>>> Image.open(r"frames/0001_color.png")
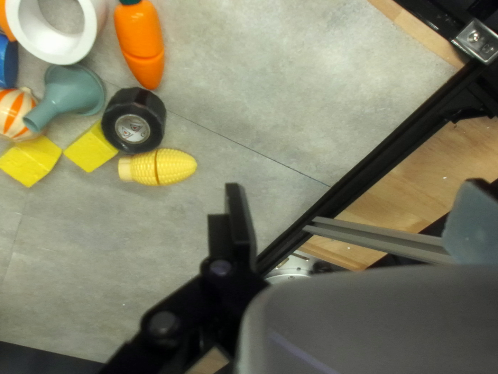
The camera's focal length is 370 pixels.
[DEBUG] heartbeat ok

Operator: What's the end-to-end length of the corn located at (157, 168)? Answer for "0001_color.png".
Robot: approx. 7.9 centimetres
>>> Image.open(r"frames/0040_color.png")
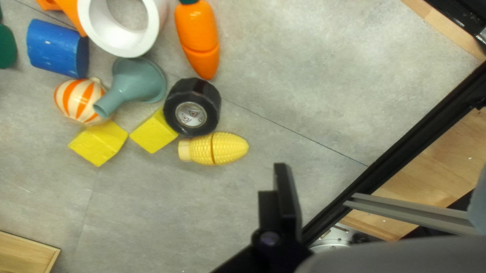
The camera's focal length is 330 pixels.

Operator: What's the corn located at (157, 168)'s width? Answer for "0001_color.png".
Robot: approx. 3.5 centimetres
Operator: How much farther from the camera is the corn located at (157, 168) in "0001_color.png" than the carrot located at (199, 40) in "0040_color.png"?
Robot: 8.1 centimetres
